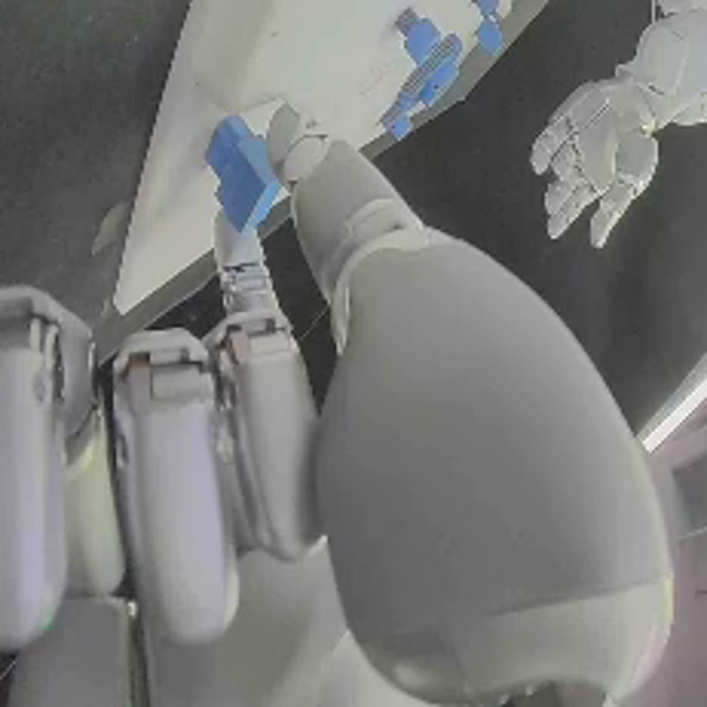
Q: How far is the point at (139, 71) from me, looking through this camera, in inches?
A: 3.2
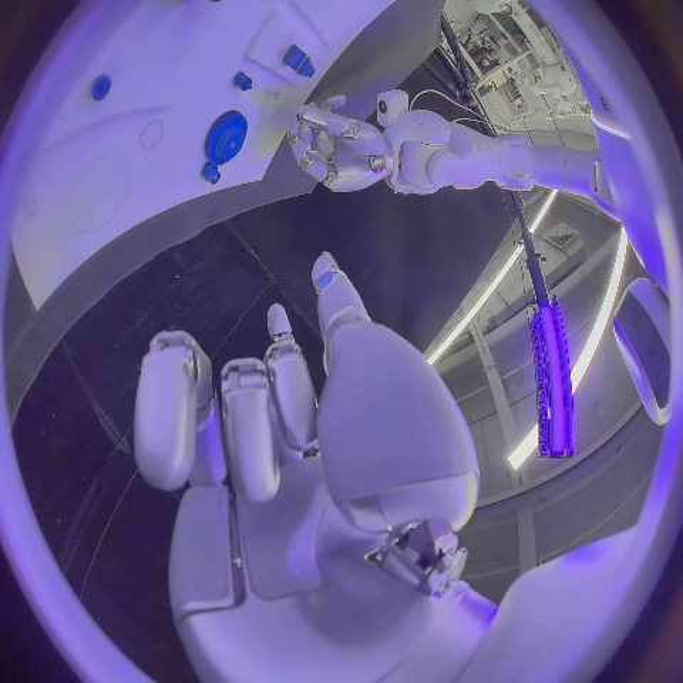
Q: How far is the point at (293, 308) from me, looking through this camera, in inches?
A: 40.2
